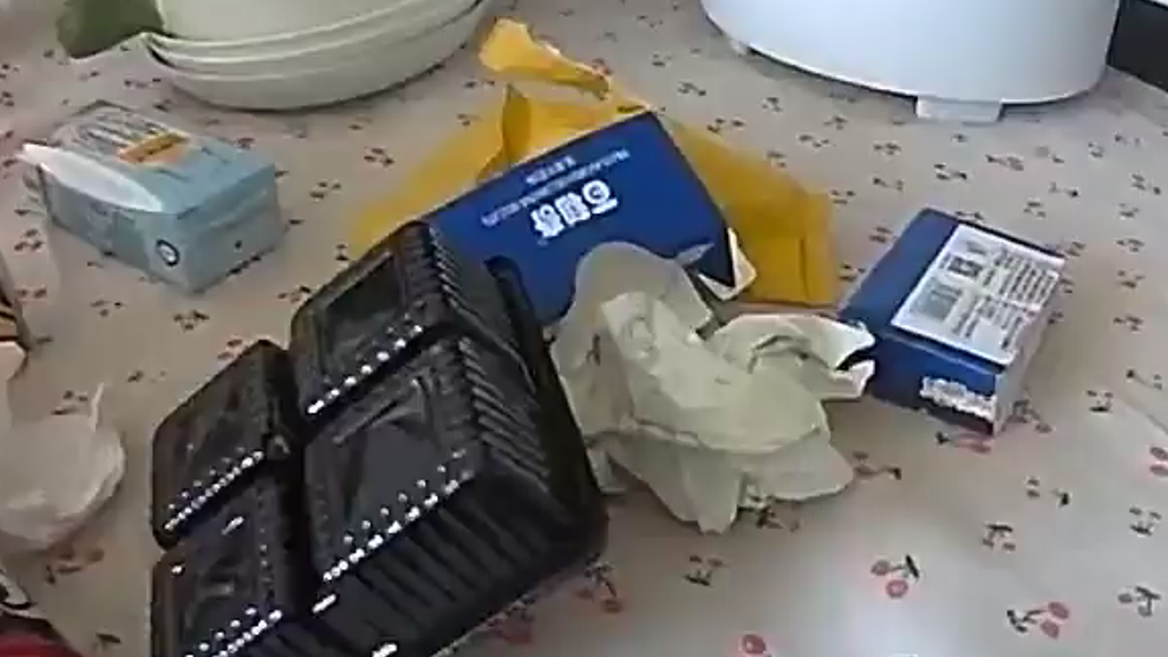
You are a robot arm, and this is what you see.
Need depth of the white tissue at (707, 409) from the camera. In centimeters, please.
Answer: about 32.4 centimeters
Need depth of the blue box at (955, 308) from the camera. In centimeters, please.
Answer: about 38.2 centimeters
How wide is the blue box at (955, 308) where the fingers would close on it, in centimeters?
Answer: about 6.1 centimeters
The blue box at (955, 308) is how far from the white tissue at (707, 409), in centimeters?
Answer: about 11.0 centimeters
